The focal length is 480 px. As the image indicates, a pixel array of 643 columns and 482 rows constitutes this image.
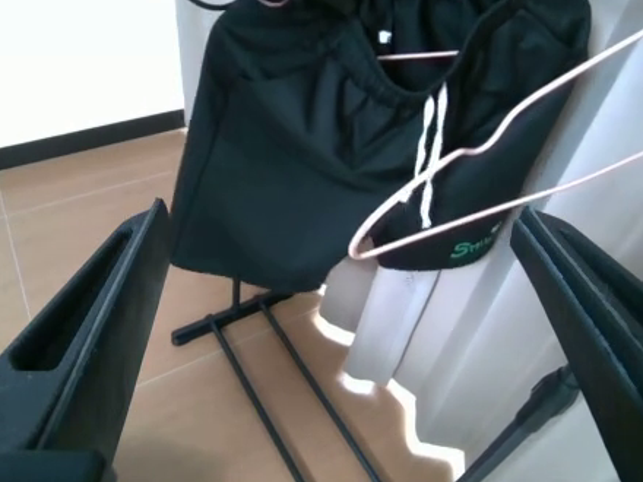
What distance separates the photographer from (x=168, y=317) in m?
1.440

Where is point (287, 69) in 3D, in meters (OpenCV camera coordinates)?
(-0.039, -0.197, 0.536)

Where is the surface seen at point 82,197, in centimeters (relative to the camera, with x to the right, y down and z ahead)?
(-88.6, -15.9, 170.7)

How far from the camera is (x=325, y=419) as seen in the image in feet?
4.253

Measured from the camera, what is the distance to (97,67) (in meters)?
1.780

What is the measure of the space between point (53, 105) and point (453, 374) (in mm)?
1719

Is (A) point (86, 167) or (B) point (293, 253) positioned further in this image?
(A) point (86, 167)

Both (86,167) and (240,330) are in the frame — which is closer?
(240,330)

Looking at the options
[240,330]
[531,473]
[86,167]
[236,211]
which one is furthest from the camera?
[86,167]

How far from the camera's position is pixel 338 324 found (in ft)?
4.912

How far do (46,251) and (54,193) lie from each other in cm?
29.8

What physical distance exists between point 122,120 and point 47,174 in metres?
0.391

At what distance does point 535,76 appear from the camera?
0.516 metres

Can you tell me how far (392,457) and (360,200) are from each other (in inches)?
34.59

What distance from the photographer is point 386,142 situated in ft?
1.890

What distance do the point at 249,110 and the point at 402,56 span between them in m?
0.195

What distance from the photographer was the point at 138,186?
180.9cm

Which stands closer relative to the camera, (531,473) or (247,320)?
(531,473)

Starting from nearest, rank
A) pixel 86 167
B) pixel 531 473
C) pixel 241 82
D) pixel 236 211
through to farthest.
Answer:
pixel 241 82, pixel 236 211, pixel 531 473, pixel 86 167

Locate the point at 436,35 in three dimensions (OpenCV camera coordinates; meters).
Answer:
(0.131, -0.233, 0.533)

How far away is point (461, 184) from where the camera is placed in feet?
2.004

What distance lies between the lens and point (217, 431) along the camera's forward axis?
4.014 feet

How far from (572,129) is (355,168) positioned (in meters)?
0.310
